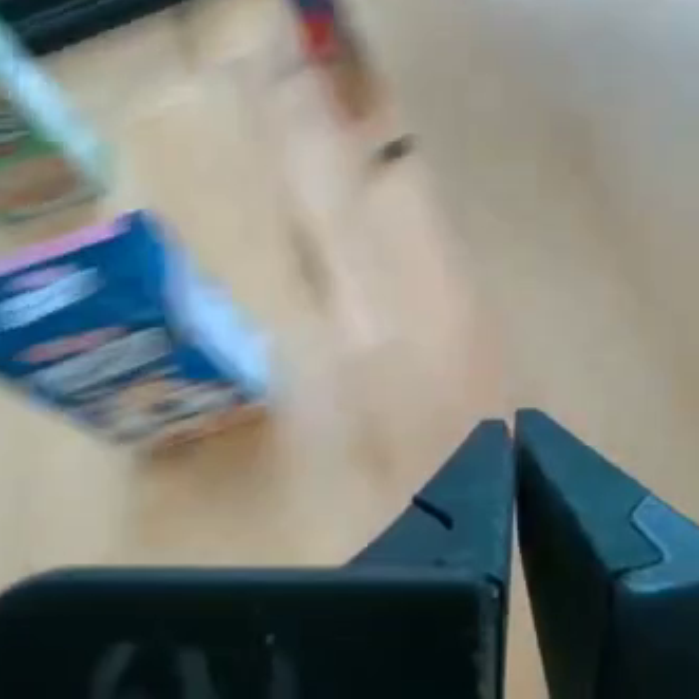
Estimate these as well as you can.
Which half of the photo could be discarded by mistake without losing the blue cereal box at (108, 330), right or left? right
To find the blue cereal box at (108, 330) in a copy of this photo flipped top-to-bottom, should you look on the left or right? left
